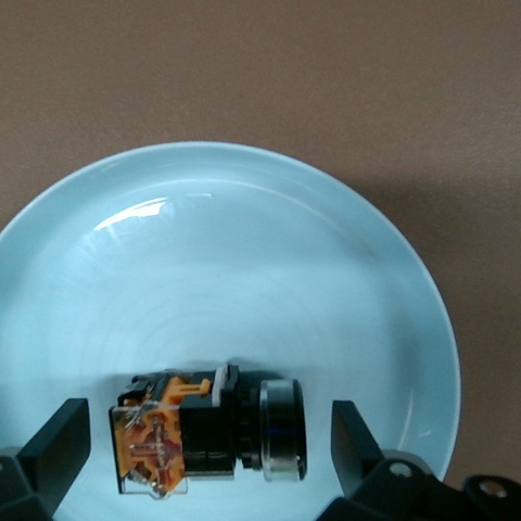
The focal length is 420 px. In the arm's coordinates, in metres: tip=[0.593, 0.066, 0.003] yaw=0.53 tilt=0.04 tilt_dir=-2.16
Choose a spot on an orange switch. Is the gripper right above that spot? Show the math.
Orange switch: at (200, 439)
Spot straight below the gripper: (210, 424)
Gap right in the picture ≈ -0.001 m
Gap up in the picture ≈ 0.006 m, after correcting for the viewing angle (in raw pixels, the point is below the landing spot)
Picture right, in the arm's axes = (cos(yaw), sin(yaw)) = (cos(0.53), sin(0.53)) = (0.863, 0.506)
Picture up, in the arm's axes = (-sin(yaw), cos(yaw)) = (-0.506, 0.863)
Move = gap right × picture right + gap up × picture up = -0.001 × (0.863, 0.506) + 0.006 × (-0.506, 0.863) = (-0.004, 0.005) m
Target = tip + move = (0.593, 0.066) + (-0.004, 0.005) = (0.589, 0.071) m
Distance to move = √((-0.004)² + 0.005²) = 0.006 m
Lined up (within 0.02 m)? 0.006 < 0.02, so yes
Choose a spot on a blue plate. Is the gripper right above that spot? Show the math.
Blue plate: at (211, 261)
Spot straight below the gripper: (210, 424)
Gap right in the picture ≈ 0.002 m
Gap up in the picture ≈ 0.065 m
Picture right, in the arm's axes = (cos(yaw), sin(yaw)) = (cos(0.53), sin(0.53)) = (0.863, 0.506)
Picture up, in the arm's axes = (-sin(yaw), cos(yaw)) = (-0.506, 0.863)
Move = gap right × picture right + gap up × picture up = 0.002 × (0.863, 0.506) + 0.065 × (-0.506, 0.863) = (-0.031, 0.057) m
Target = tip + move = (0.593, 0.066) + (-0.031, 0.057) = (0.562, 0.123) m
Distance to move = √((-0.031)² + 0.057²) = 0.065 m
Lined up (within 0.02 m)? 0.065 ≥ 0.02, so no
